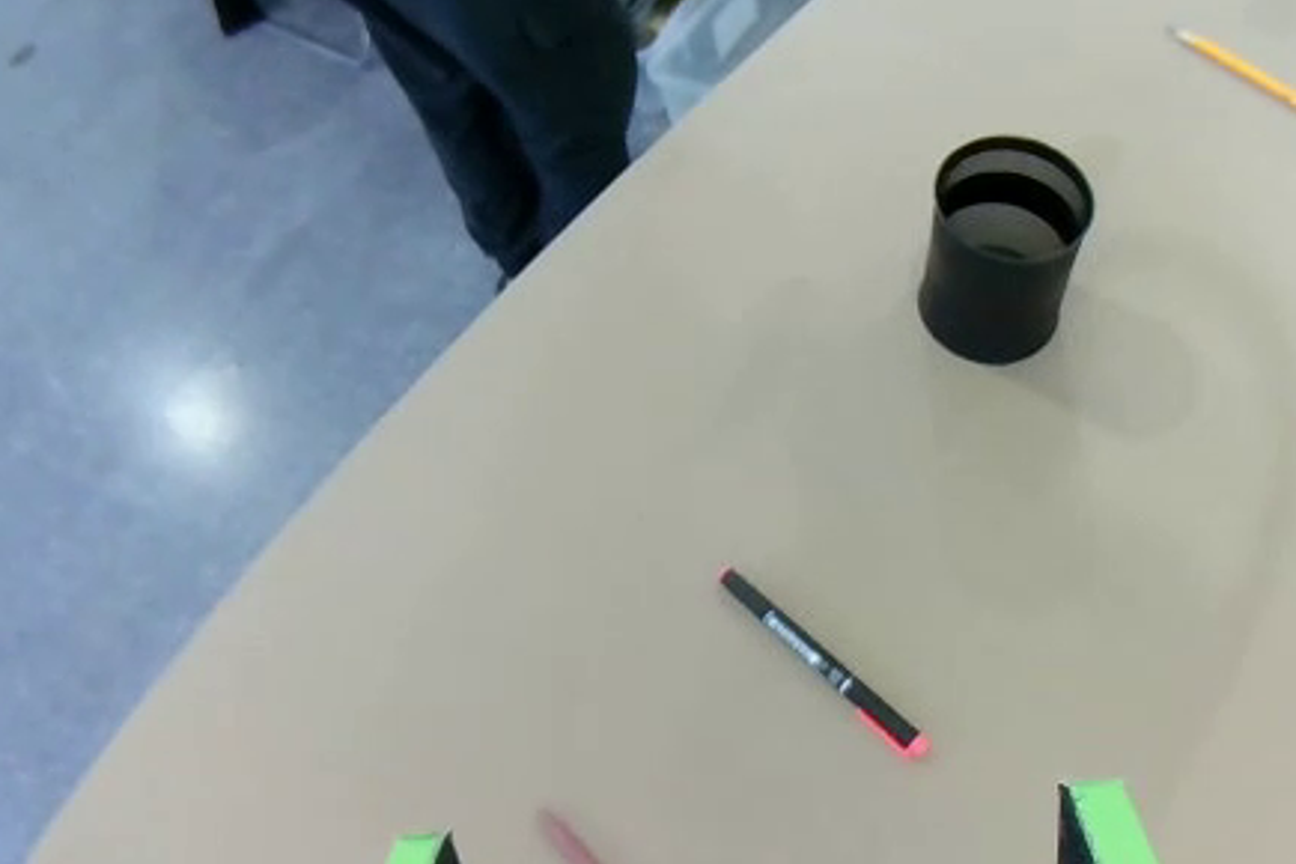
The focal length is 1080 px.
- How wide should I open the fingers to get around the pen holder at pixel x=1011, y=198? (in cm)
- around 7.4 cm
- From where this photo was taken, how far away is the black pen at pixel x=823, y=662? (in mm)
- around 529 mm
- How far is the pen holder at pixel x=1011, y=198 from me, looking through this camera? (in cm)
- around 55.9 cm
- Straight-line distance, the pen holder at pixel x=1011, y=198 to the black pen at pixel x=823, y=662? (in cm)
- around 26.9 cm
